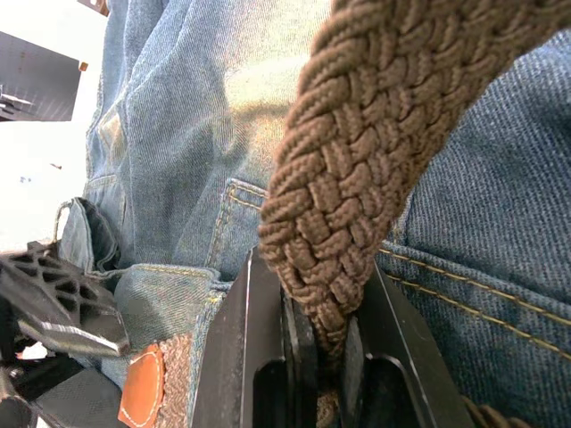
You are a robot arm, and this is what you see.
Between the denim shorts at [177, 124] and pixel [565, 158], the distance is 15.4 centimeters.
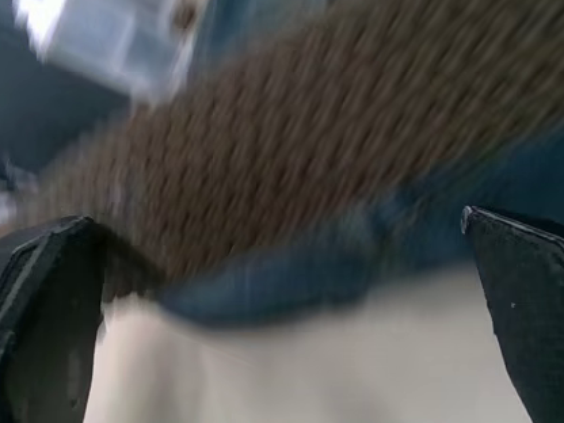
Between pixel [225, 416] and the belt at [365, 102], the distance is 18.8 centimeters.
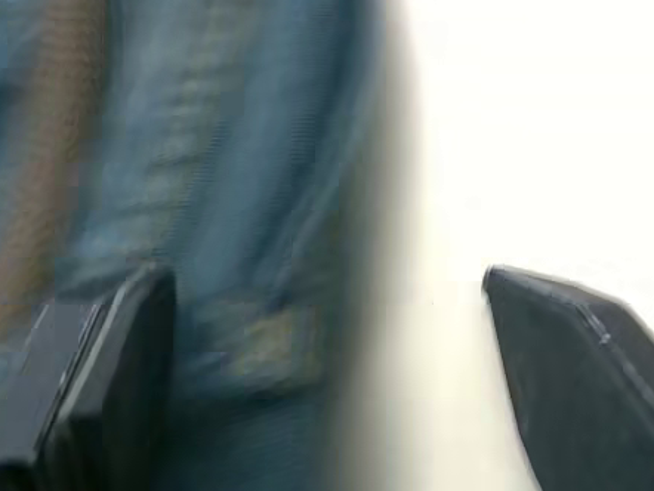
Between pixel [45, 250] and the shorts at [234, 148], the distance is 4.3 centimeters.
